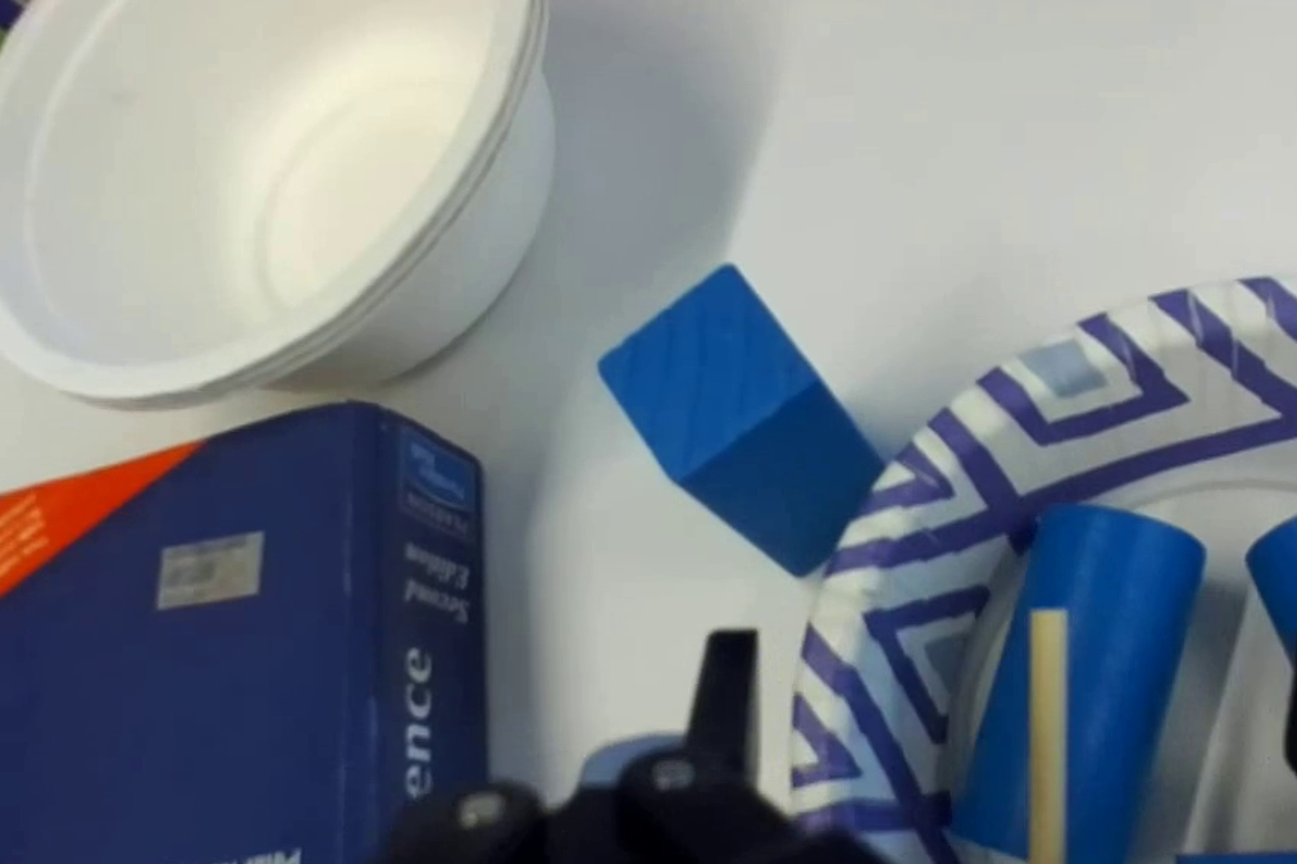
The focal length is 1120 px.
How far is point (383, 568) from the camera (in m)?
0.22
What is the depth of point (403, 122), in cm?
29.4
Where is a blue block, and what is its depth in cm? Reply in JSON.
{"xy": [737, 399], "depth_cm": 18.0}
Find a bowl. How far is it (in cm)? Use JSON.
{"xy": [1294, 327], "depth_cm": 17.1}
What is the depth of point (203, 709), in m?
0.21
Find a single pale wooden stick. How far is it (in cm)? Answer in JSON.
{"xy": [1049, 764], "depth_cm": 14.4}
